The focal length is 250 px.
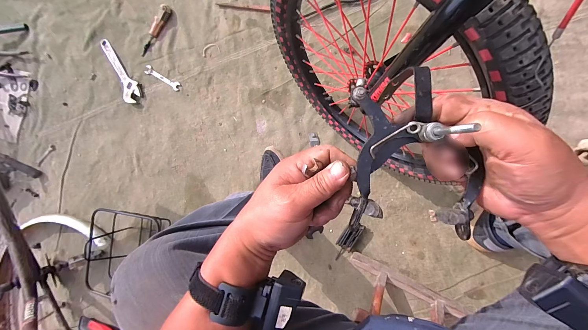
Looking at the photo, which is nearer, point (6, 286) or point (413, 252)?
point (413, 252)

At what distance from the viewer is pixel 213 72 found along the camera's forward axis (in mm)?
804

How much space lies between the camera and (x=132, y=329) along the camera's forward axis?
0.28 m

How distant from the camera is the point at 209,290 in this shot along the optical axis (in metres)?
0.24

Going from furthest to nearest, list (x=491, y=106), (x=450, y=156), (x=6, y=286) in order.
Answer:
1. (x=6, y=286)
2. (x=450, y=156)
3. (x=491, y=106)

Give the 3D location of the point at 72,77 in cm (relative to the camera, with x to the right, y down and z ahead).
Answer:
(-76.9, -30.5, 87.2)

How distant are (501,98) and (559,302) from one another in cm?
20.1

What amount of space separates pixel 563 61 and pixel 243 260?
869 mm

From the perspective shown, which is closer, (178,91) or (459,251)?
(459,251)

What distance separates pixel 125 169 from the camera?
858 mm

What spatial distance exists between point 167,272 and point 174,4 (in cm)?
87.0

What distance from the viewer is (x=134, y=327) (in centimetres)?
28.2

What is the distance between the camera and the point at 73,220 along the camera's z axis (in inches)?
33.27

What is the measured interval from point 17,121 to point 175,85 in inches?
24.14

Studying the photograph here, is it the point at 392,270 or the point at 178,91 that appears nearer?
the point at 392,270

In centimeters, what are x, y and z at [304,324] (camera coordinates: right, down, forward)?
(1.5, 21.6, 33.9)

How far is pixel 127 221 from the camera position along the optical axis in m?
0.83

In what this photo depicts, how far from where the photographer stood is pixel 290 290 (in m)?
0.25

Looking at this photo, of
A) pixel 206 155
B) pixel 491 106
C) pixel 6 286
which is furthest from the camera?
pixel 6 286

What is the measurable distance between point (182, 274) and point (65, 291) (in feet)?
3.24

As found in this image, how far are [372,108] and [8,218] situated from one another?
39.08 inches

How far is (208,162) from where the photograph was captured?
805mm

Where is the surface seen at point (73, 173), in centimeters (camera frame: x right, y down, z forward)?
(-78.5, 3.2, 89.6)
